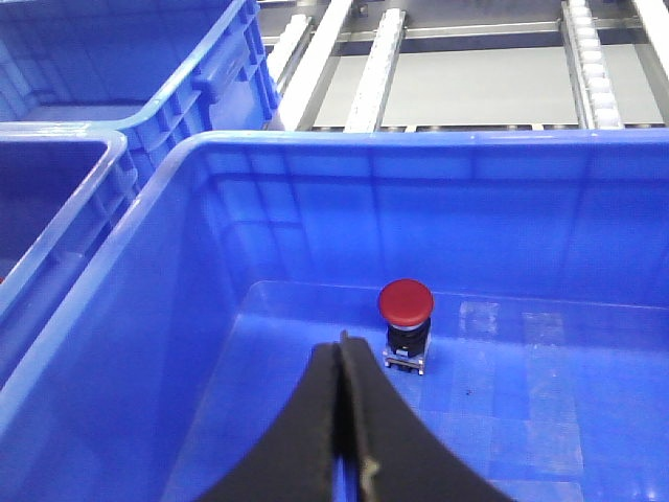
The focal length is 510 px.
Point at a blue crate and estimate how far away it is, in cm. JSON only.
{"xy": [261, 243], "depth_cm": 43.9}
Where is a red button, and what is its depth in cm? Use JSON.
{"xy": [405, 300], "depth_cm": 35.4}
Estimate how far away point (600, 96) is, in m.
0.601
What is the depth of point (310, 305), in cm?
45.1
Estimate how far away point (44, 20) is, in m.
0.684
